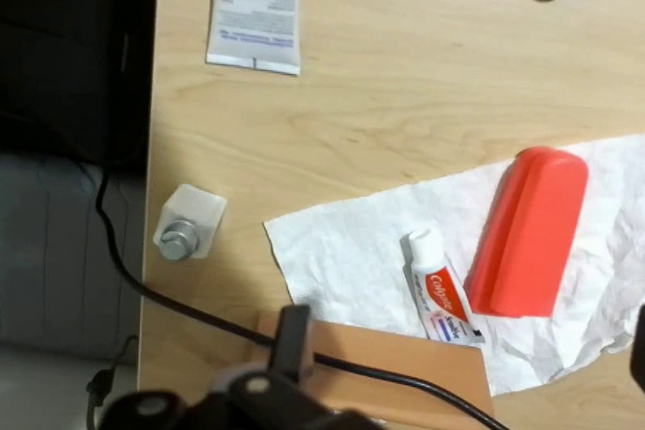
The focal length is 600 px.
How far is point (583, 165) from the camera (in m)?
0.38
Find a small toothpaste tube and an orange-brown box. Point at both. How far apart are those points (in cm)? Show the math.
Small toothpaste tube: pixel (442, 292), depth ≈ 41.4 cm
Orange-brown box: pixel (426, 357), depth ≈ 42.3 cm
Offset in the image plane ≈ 4.7 cm
Depth offset = 42.3 - 41.4 = 0.9 cm
Straight-line distance = √(offset in the image plane² + depth offset²) = √(4.7² + 0.9²) = 4.8 cm
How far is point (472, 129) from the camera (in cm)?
38.0
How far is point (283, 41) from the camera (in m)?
0.35
